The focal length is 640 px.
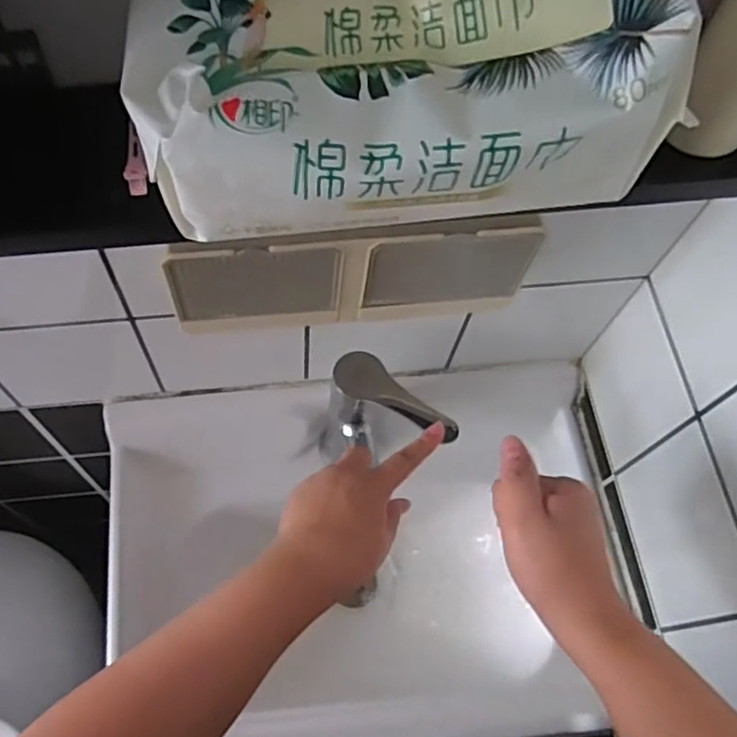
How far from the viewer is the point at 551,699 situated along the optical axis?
0.626 meters

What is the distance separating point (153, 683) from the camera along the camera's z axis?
13.53 inches

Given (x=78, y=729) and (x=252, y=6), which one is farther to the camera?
(x=78, y=729)

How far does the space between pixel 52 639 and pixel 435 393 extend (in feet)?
2.539

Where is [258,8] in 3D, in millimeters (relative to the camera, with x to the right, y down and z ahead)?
(-45, -142, 265)

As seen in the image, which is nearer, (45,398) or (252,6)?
(252,6)

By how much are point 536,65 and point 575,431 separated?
0.523 metres

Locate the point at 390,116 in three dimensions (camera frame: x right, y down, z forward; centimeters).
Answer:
(0.7, -9.7, 26.1)

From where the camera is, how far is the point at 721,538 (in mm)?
518

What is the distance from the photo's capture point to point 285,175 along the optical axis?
0.262 metres

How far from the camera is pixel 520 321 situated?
2.401 ft

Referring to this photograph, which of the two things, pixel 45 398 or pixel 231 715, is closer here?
pixel 231 715

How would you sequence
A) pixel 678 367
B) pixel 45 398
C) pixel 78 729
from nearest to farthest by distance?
pixel 78 729 < pixel 678 367 < pixel 45 398

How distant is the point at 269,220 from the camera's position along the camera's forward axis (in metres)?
0.284

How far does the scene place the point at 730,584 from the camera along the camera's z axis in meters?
0.510

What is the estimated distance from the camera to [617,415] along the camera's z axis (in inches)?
25.84

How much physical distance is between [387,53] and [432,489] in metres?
0.589

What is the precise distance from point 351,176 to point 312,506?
0.268 metres

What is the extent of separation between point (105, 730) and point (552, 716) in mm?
452

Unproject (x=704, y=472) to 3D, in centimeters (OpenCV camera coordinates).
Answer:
(26.3, 8.4, 53.5)

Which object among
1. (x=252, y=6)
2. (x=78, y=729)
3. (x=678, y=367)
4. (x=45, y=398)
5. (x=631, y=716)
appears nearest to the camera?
(x=252, y=6)

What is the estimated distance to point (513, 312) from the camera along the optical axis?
2.399ft

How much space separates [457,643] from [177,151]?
0.620m
